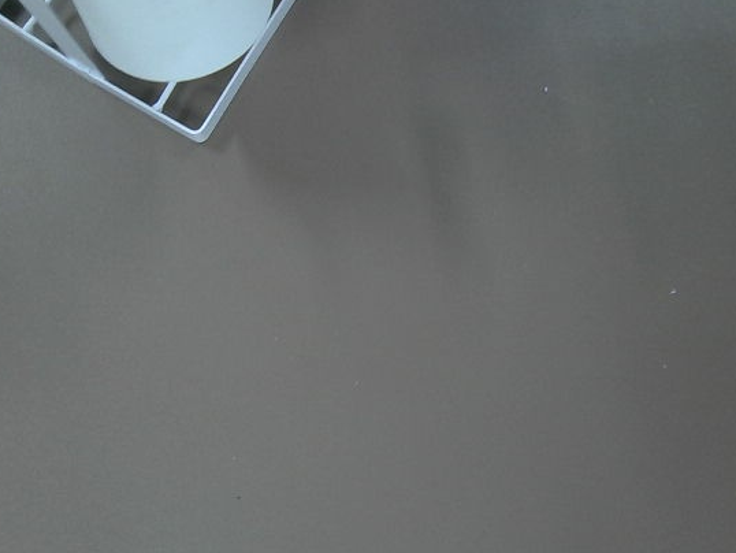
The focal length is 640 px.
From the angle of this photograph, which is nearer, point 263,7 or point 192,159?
point 263,7

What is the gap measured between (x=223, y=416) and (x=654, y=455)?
225 mm

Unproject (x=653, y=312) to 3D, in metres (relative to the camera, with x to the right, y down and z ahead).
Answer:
(0.153, 0.019, 0.345)

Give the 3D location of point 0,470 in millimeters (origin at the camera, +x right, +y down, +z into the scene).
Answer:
(-182, 96, 310)

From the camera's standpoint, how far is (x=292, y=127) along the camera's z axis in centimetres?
34.1

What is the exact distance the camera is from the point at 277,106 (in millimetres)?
341

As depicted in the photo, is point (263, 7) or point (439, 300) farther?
point (439, 300)

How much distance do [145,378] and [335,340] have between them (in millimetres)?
98

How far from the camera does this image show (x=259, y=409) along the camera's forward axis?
323 millimetres

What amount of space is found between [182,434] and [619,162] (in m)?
0.274

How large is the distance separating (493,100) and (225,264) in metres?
0.171

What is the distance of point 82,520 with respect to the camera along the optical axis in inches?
12.23

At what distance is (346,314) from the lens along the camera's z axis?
0.332m

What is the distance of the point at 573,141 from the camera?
0.352 metres

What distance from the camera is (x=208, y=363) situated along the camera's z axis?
324mm

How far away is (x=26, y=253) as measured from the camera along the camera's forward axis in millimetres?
322

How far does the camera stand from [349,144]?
13.47 inches

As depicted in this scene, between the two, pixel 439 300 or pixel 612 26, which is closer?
pixel 439 300

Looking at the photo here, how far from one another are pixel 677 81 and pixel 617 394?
0.179 m

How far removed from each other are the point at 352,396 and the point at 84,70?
21.8cm

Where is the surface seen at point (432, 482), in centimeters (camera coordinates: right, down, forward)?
(3.3, 10.5, 32.6)

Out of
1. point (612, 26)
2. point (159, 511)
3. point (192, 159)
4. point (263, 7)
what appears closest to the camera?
point (263, 7)

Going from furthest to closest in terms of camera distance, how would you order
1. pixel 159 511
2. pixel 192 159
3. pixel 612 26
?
pixel 612 26, pixel 192 159, pixel 159 511
